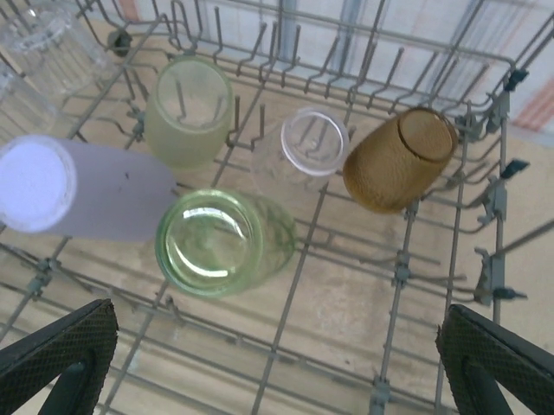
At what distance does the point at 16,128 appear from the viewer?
0.33 metres

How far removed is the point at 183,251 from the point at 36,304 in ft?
0.77

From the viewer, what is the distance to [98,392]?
8.8 centimetres

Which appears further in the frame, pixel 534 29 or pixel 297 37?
pixel 297 37

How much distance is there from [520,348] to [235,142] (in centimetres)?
37.1

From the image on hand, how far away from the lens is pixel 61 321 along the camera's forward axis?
0.08 m

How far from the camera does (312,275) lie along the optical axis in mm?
343

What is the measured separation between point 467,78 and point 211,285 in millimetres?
421

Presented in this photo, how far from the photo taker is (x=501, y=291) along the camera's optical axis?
0.26 meters

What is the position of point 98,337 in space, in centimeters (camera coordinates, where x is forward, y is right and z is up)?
(8.6, -4.5, -3.4)

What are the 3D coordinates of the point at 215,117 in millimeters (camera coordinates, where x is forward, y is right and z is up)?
(259, -46, 67)

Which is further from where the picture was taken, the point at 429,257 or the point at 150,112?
the point at 429,257

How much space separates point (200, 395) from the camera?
0.29 m

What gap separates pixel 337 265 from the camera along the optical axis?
0.35m

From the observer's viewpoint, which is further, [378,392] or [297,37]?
[297,37]

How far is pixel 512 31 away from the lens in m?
0.38

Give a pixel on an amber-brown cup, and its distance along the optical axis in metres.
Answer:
[400, 160], 0.268 metres

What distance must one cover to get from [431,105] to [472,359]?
418mm
